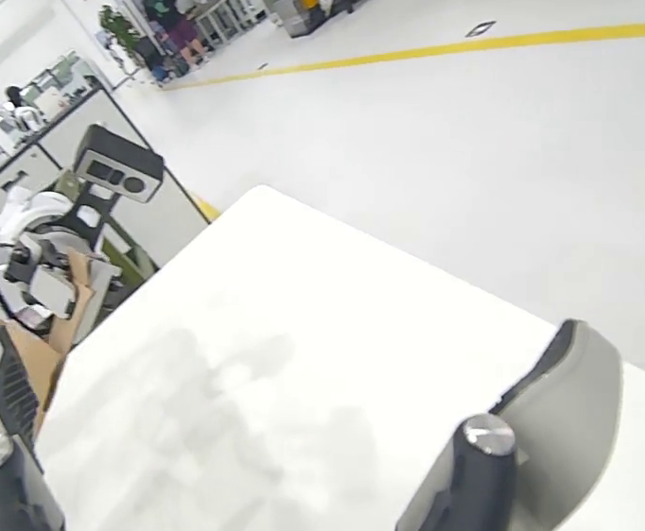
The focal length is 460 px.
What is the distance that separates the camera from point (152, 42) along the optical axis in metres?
4.244

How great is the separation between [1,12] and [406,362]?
6316mm

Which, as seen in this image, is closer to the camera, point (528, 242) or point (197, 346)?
point (197, 346)

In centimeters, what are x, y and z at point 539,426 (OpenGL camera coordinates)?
(3.9, -2.8, -8.2)

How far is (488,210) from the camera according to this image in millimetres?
1424

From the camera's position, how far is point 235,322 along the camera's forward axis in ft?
1.797

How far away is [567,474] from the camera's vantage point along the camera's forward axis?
0.080 meters

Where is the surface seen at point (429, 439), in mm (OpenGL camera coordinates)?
(77, -123, -327)

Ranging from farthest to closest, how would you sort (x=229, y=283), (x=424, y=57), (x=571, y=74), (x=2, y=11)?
(x=2, y=11), (x=424, y=57), (x=571, y=74), (x=229, y=283)

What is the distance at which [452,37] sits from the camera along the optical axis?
2486 mm

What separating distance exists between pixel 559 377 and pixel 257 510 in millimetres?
334

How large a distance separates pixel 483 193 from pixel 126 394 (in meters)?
1.273

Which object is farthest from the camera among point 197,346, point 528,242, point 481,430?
point 528,242

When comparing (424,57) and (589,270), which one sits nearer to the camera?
(589,270)

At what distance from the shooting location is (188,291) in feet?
2.164

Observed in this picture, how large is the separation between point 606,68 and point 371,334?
1.698m

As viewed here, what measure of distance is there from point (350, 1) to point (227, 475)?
401.6cm

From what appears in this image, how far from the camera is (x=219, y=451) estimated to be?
41.7 centimetres

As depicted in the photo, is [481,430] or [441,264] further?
[441,264]

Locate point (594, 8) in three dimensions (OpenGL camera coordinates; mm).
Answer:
(1126, 1069, -1973)

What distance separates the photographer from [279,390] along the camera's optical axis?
0.435m

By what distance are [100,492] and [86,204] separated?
319 mm

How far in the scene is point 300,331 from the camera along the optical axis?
479 millimetres
